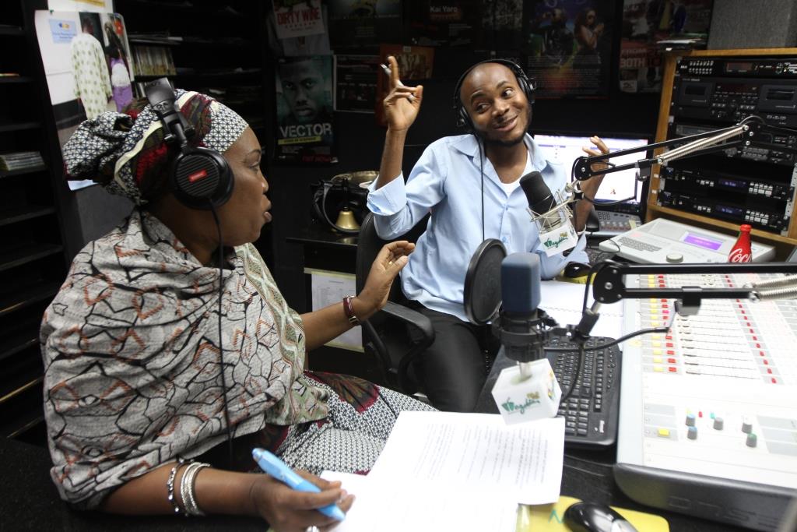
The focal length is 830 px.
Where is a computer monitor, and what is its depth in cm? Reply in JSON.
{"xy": [611, 181], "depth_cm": 289.6}
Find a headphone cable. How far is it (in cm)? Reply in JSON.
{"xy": [222, 341], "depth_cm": 148.4}
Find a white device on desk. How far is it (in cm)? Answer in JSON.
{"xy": [678, 244], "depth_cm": 243.0}
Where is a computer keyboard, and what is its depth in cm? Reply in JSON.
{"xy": [588, 392], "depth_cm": 156.4}
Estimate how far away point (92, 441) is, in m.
1.34
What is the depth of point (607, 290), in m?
1.16
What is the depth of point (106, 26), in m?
2.92
